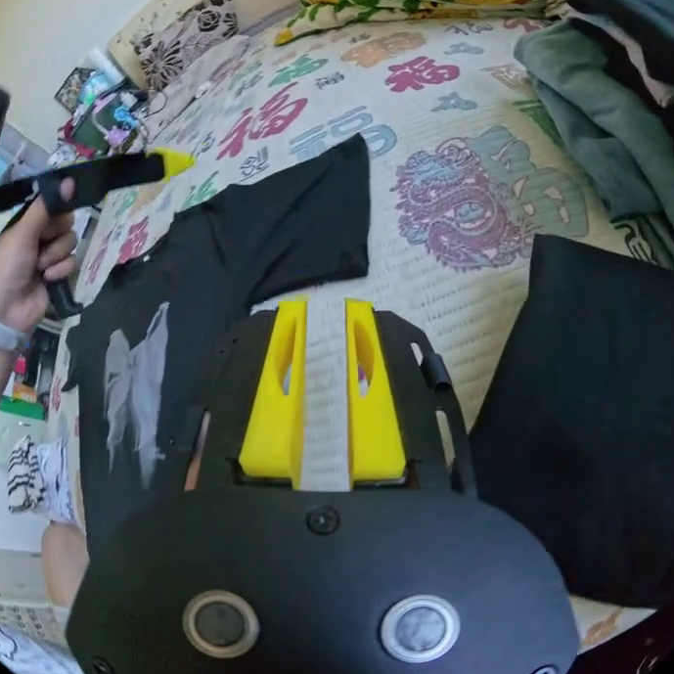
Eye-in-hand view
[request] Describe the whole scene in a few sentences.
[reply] A black gripper with yellow jaws is held over a bed with a cream cover printed with colourful Chinese characters and a dragon. A black short-sleeved T-shirt with a grey design lies spread out on the bed, with another dark garment to the right and a heap of clothes at the upper right. On the left, a hand holds a second black device with a yellow tip.
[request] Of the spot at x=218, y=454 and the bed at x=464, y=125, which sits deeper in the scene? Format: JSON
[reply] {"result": "bed at x=464, y=125"}
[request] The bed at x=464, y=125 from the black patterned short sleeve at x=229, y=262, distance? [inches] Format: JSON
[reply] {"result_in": 15}
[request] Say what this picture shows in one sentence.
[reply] It shows a gripper's view of dark clothes laid out on a patterned bed, with a hand holding a similar yellow-tipped device on the left.
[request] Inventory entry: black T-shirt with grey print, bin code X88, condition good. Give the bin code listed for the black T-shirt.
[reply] X88
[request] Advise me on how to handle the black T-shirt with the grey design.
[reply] Grip it gently by the fabric edges and smooth out any wrinkles before folding it.
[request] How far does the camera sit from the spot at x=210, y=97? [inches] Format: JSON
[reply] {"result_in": 30}
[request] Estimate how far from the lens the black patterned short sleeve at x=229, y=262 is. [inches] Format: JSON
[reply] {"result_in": 14}
